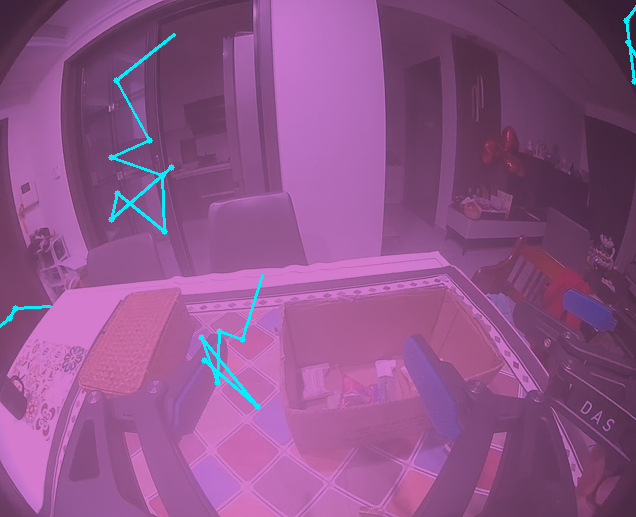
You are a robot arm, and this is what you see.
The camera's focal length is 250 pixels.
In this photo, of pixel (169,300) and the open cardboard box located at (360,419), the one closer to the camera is the open cardboard box located at (360,419).
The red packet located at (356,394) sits 12 in from the camera.
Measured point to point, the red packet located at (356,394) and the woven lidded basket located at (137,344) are 14 in apart.
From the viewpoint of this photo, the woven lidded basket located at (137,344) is 12 in away.
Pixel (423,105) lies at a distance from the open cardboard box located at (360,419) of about 132 in.
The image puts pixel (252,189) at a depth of 57 in.
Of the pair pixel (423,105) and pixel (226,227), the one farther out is pixel (423,105).
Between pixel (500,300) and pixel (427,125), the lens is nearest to pixel (500,300).
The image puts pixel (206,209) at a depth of 124 in.
